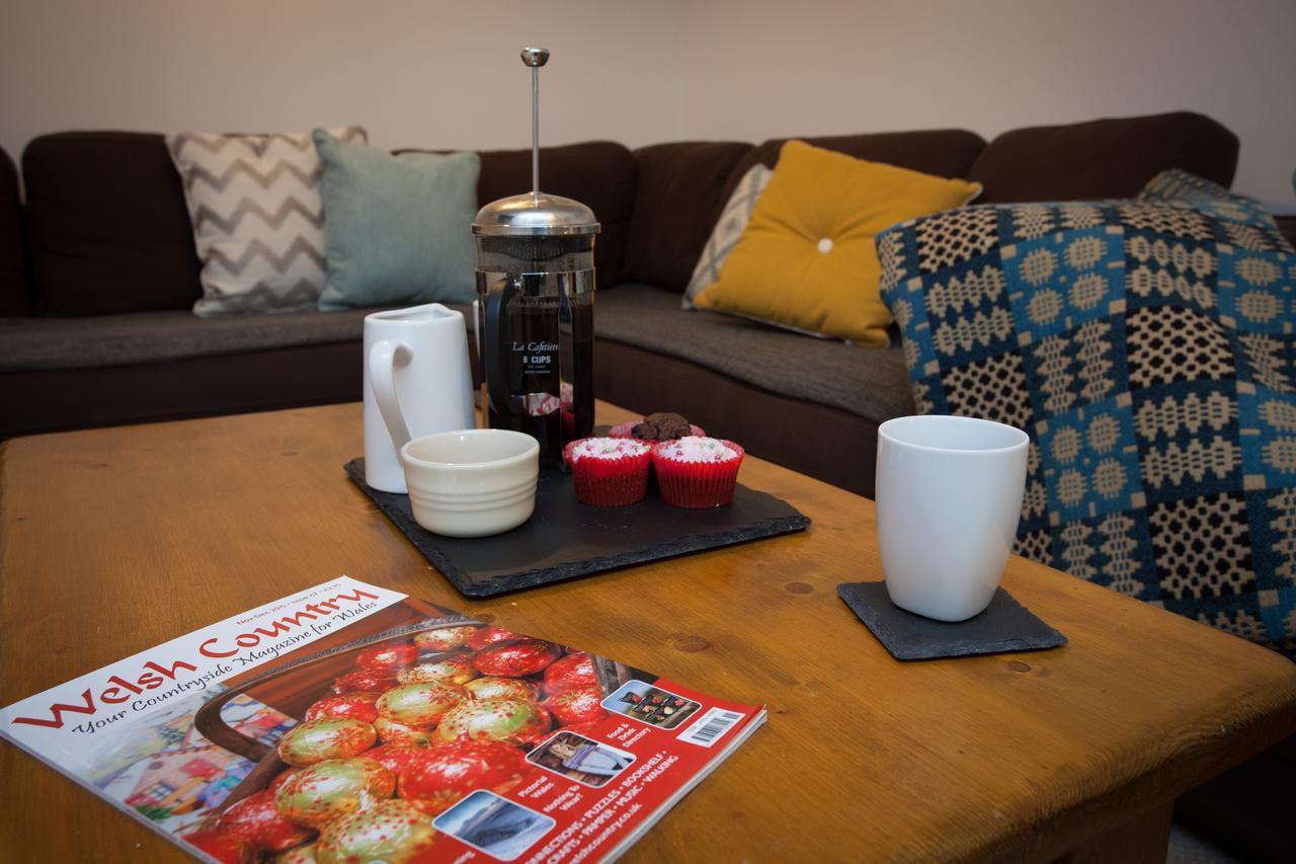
What's the distance to the mustard yellow pillow at 824,243 from the camera position? Approximately 2.11m.
What's farther from the viewpoint: point 74,177 or the french press coffee maker at 536,305? Point 74,177.
Check whether the distance from the camera to point 281,186 is below 4m. True or false? True.
how far the mustard yellow pillow at 824,243 from point 1104,2 Approximately 0.66m.
Which one's nearer, point 1104,2 or point 1098,152? Point 1098,152.
Determine the distance from point 1098,152 to the french press coffee maker at 536,305. Approximately 1.14m.
Measure how far point 281,186 and point 74,177 are from each other. Approximately 0.38m.
